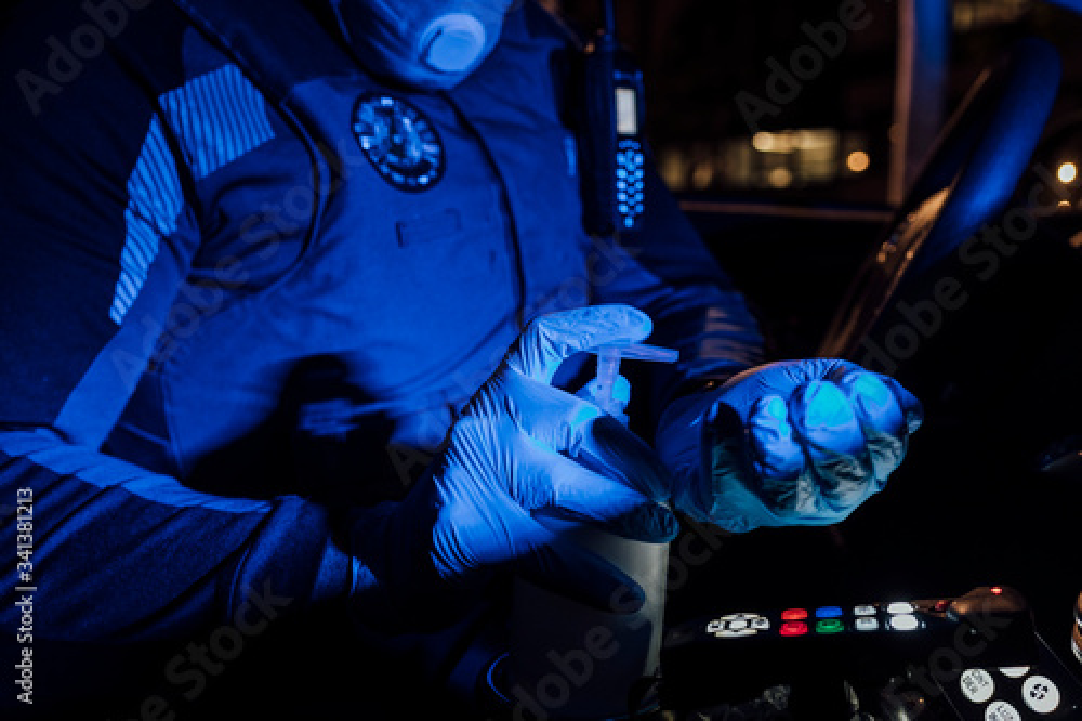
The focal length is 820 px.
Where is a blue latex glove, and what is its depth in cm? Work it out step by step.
Pixel: (516, 488)
Opposite edges: (360, 622), (650, 328)
Apparent size = sqrt((650 - 360)^2 + (622 - 328)^2) = 413 px
Physical size ≈ 19.2 cm
Depth = focal length * physical size / apparent size = 820 * 19.2 / 413 = 38.1 cm
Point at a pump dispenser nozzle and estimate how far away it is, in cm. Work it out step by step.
Pixel: (613, 369)
Opposite edges: (594, 399), (661, 347)
Apparent size = sqrt((661 - 594)^2 + (399 - 347)^2) = 85 px
Physical size ≈ 4.1 cm
Depth = focal length * physical size / apparent size = 820 * 4.1 / 85 = 39.6 cm
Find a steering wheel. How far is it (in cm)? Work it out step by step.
Pixel: (948, 206)
Opposite edges: (853, 358), (1048, 46)
Apparent size = sqrt((1048 - 853)^2 + (358 - 46)^2) = 368 px
Physical size ≈ 25.4 cm
Depth = focal length * physical size / apparent size = 820 * 25.4 / 368 = 56.6 cm
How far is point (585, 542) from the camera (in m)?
0.369
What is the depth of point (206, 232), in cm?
48.5
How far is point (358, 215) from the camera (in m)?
0.501
